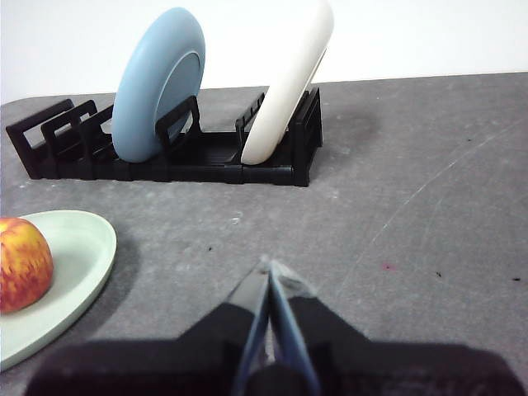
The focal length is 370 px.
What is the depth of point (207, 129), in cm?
62.0
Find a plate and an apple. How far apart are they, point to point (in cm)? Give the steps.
Plate: pixel (163, 72), depth ≈ 39.3 cm
Apple: pixel (26, 272), depth ≈ 28.9 cm
Gap in the image plane ≈ 20.5 cm
Depth gap = 39.3 - 28.9 = 10.4 cm
Total distance = √(gap in the image plane² + depth gap²) = √(20.5² + 10.4²) = 23.0 cm
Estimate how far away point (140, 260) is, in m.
0.349
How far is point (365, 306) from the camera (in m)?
0.270
